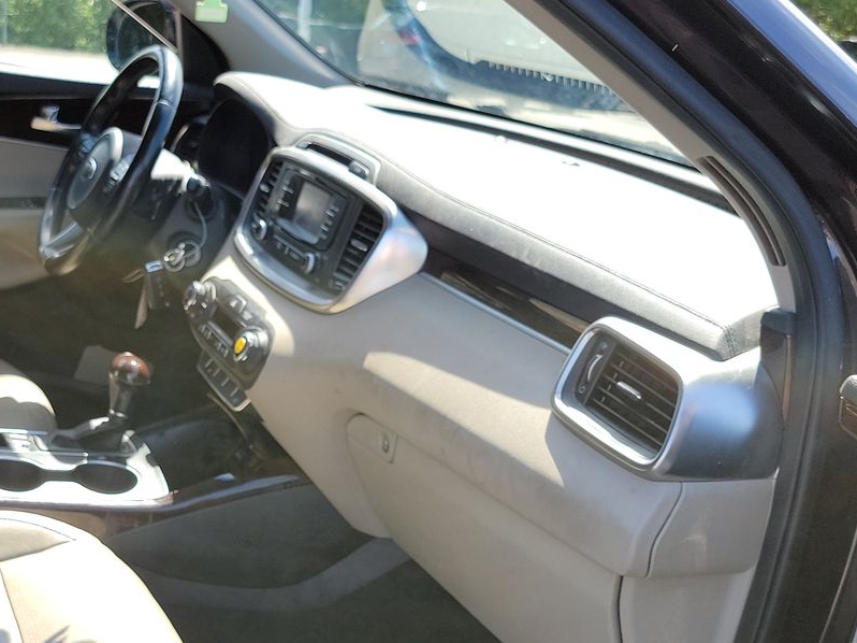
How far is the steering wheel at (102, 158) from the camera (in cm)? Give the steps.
Edges: (173, 51), (49, 273)
Real size ≈ 37.1 cm
Apparent size = √((173 - 49)² + (273 - 51)²) = 254 px
Focal length ≈ 1190 px
Depth = focal length · real size / apparent size = 1190 · 37.1 / 254 = 173.8 cm
